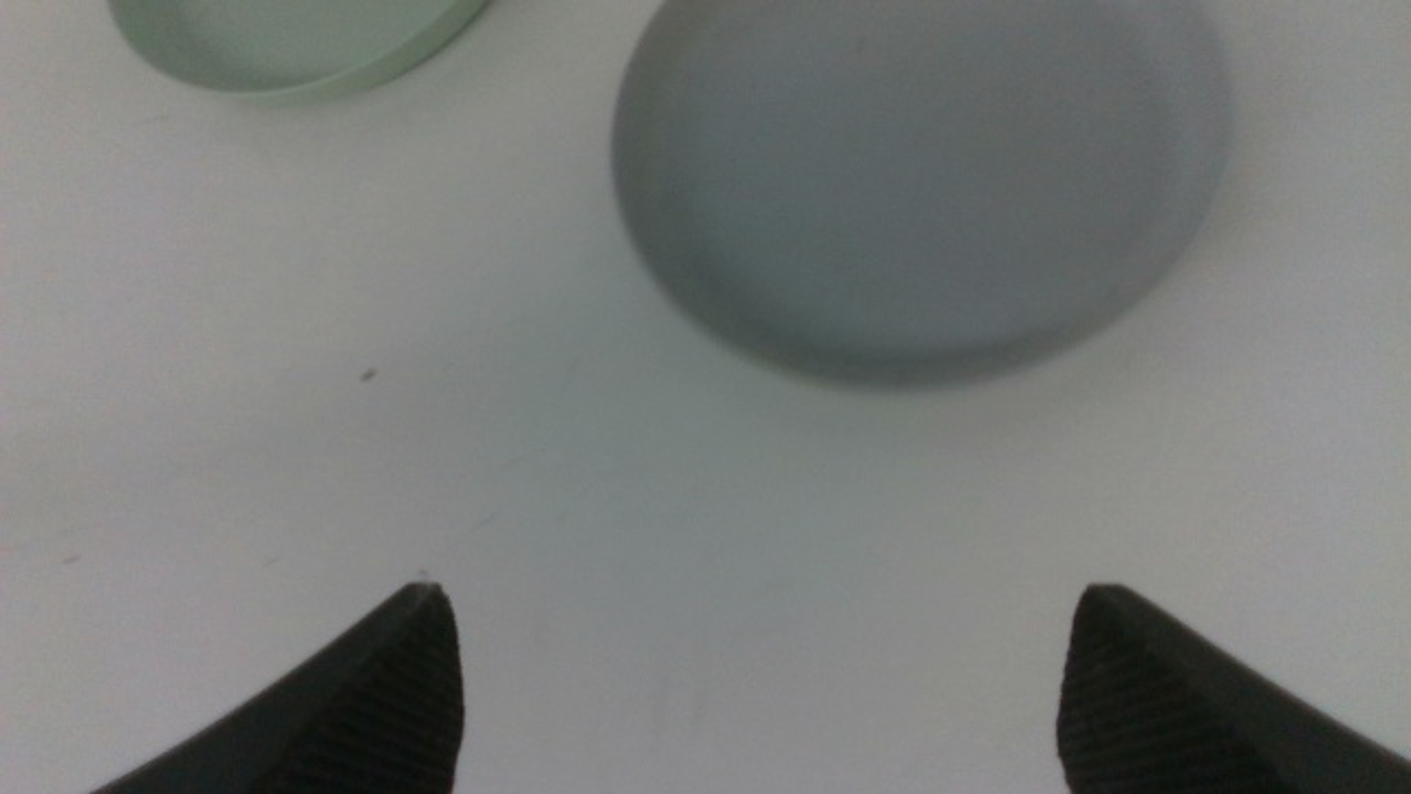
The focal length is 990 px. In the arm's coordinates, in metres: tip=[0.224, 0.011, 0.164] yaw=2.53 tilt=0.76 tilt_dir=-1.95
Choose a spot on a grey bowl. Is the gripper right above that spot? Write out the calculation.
Grey bowl: at (920, 179)
Going straight down, the gripper lands at: (858, 746)
Offset right in the picture ≈ 0.030 m
Offset up in the picture ≈ 0.169 m
Picture right, in the arm's axes = (cos(yaw), sin(yaw)) = (cos(2.53), sin(2.53)) = (-0.819, 0.574)
Picture up, in the arm's axes = (-sin(yaw), cos(yaw)) = (-0.574, -0.819)
Move = offset right · picture right + offset up · picture up = 0.030 · (-0.819, 0.574) + 0.169 · (-0.574, -0.819) = (-0.122, -0.121) m
Goal = tip + move = (0.224, 0.011) + (-0.122, -0.121) = (0.102, -0.110) m
Length of the move = √((-0.122)² + (-0.121)²) = 0.172 m
Lined up (within 0.02 m)? 0.172 ≥ 0.02, so no
